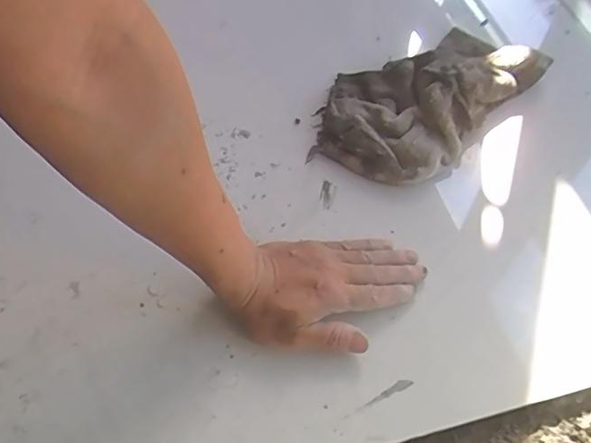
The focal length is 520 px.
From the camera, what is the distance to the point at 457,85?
1.759 feet

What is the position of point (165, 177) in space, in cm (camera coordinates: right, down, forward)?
(-7.9, -2.7, 31.6)

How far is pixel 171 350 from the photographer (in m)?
0.459

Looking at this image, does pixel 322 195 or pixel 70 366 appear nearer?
pixel 70 366

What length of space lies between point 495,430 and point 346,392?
5.02 inches

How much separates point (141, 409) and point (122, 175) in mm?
230

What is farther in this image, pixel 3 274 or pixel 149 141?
pixel 3 274

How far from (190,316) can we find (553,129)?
0.545 m

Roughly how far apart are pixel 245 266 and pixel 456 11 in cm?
211.3

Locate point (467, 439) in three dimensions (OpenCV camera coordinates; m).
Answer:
(0.142, 0.180, 0.427)

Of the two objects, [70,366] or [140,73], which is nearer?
[140,73]

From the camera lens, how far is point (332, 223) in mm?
519

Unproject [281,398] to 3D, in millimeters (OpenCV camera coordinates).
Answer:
(-12, 148, 433)

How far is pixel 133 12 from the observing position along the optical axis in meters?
0.262

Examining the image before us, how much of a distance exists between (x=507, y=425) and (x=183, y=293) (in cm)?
30.4

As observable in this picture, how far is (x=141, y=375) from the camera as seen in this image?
1.475 feet

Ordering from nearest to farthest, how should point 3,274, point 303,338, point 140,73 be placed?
point 140,73, point 303,338, point 3,274

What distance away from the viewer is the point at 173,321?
0.474 metres

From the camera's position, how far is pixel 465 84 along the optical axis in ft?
1.774

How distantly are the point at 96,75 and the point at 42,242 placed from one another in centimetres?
31.9

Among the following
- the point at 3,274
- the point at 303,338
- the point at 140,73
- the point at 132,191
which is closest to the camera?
the point at 140,73

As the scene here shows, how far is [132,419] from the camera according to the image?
432 mm

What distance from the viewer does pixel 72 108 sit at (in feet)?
0.839
